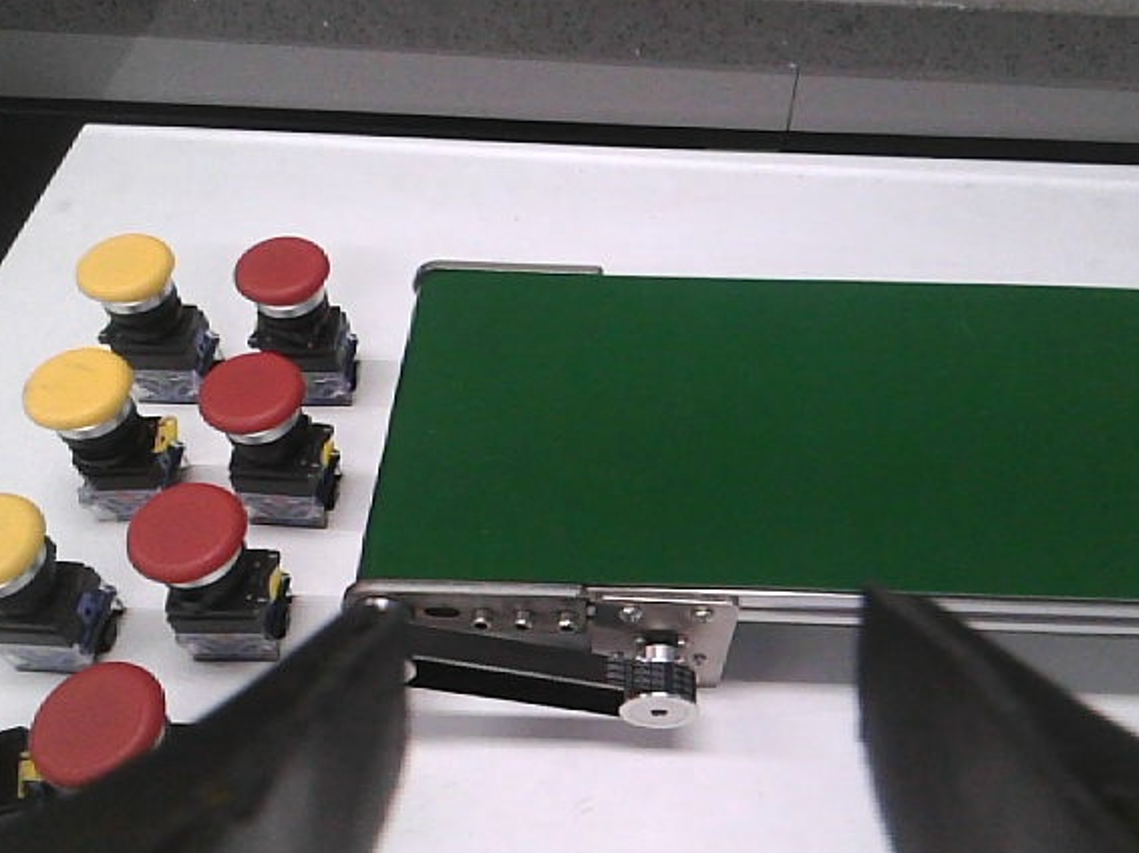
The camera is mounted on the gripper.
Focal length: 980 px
Q1. Scanning the photo from the right edge inward, does the red button seen at (x=103, y=715) show up later than the green conveyor belt seen at (x=985, y=439)?
A1. yes

Q2. In the camera image, which way should you move to go from the yellow button seen at (x=127, y=268) toward the green conveyor belt seen at (x=985, y=439), left or right?
A2. right

Q3. To set a cup down as far from the red button seen at (x=103, y=715) as possible, which side of the image should it go on, right or left?
A3. right

